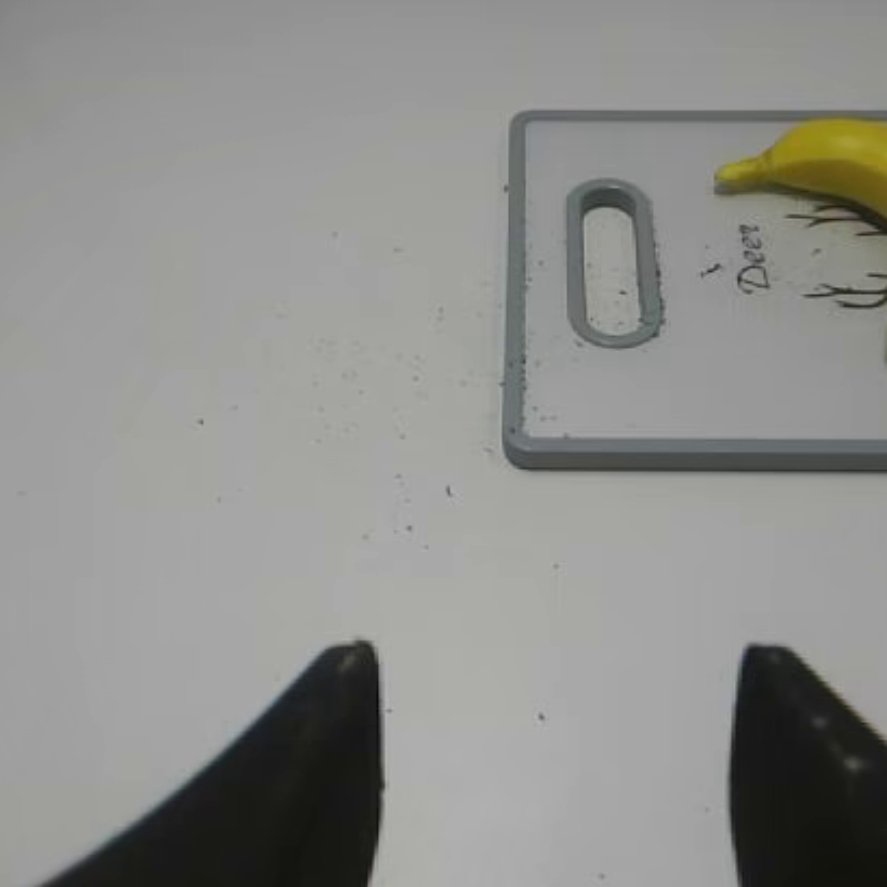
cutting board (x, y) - (554,418)
